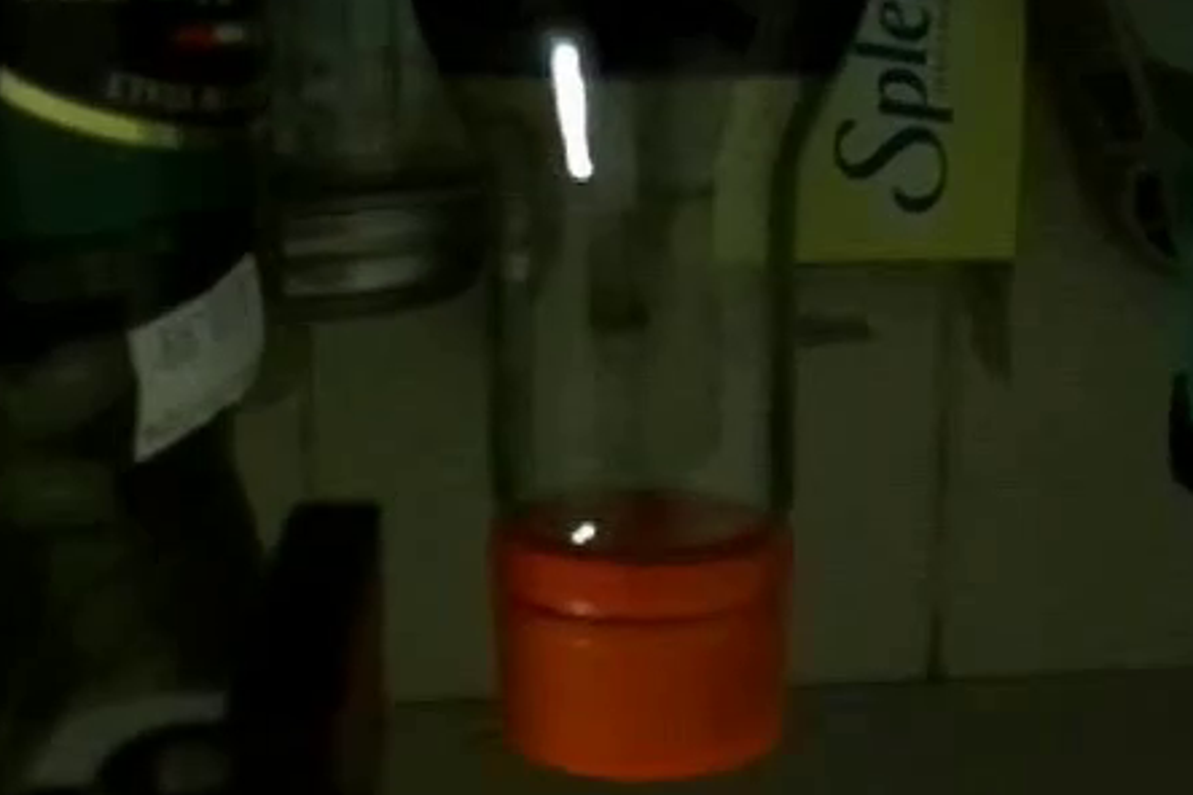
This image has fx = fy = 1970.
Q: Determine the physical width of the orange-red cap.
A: Roughly 3.0 cm
